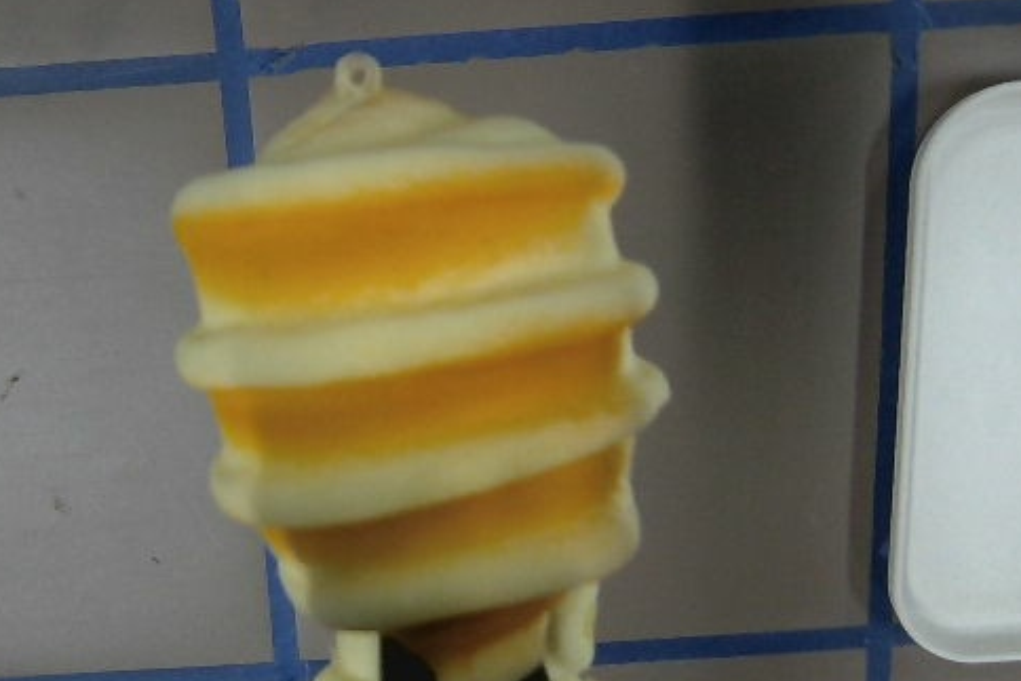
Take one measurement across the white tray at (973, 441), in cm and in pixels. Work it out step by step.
Real size ≈ 22.0 cm
Edge pixels: (970, 98), (970, 660)
Apparent size = 660 − 98 = 562 px
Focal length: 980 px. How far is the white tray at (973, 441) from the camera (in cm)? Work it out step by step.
Depth = focal length × real size ÷ apparent size = 980 × 22.0 ÷ 562 = 38.4 cm
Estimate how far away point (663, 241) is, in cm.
36.1
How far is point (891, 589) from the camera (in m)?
0.38
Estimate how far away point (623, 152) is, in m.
0.35
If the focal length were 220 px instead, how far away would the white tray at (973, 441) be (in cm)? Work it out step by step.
Depth = focal length × real size ÷ apparent size = 220 × 22.0 ÷ 562 = 8.6 cm
